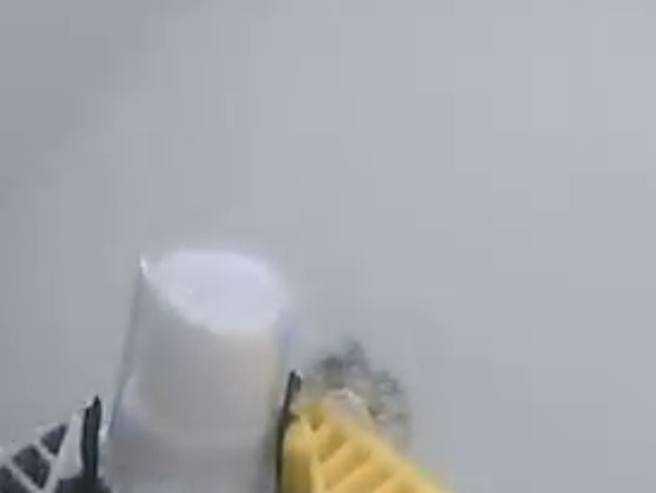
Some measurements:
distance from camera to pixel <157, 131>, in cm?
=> about 127 cm
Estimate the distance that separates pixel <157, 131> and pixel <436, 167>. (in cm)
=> about 39 cm
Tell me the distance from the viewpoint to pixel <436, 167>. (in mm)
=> about 1036 mm
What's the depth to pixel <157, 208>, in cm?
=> about 124 cm
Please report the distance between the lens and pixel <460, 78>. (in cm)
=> about 105 cm
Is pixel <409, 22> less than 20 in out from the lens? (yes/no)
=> no
